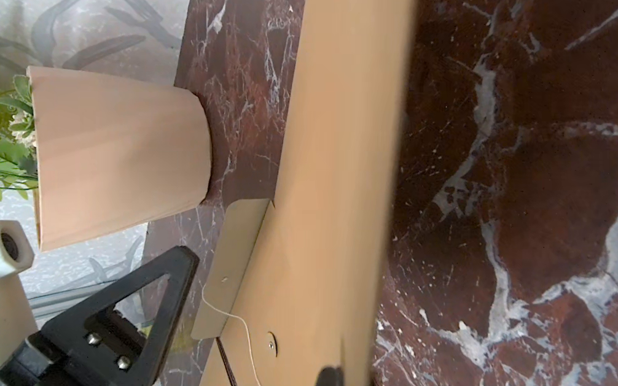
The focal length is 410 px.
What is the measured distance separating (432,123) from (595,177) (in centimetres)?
9.4

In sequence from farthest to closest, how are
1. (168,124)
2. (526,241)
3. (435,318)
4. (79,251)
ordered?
(79,251) → (168,124) → (435,318) → (526,241)

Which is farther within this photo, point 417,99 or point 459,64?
point 417,99

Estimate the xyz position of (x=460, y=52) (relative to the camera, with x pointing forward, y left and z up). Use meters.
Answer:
(0.224, -0.087, 0.075)

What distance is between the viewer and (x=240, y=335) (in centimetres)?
51.1

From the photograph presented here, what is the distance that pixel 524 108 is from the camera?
19.8 centimetres

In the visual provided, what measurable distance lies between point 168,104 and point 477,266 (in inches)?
16.38

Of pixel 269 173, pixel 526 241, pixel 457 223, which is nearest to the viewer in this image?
pixel 526 241

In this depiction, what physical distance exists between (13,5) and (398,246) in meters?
0.553

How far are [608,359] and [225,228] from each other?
325 mm

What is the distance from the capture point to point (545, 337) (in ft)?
0.673

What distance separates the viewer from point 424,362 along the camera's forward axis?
277mm

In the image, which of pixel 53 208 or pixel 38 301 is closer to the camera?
pixel 53 208

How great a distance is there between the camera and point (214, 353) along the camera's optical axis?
594 mm

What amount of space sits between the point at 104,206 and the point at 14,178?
0.135 m

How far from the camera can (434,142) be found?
247 mm

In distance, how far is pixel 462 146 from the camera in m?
0.231

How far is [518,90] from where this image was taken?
0.652ft

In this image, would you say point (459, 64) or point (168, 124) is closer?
point (459, 64)

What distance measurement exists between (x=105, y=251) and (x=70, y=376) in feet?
2.384

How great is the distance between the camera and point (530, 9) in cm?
18.8

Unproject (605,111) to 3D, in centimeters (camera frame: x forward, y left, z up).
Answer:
(16.8, -12.9, 3.3)

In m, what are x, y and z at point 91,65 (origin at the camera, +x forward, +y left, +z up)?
(0.621, 0.316, 0.177)
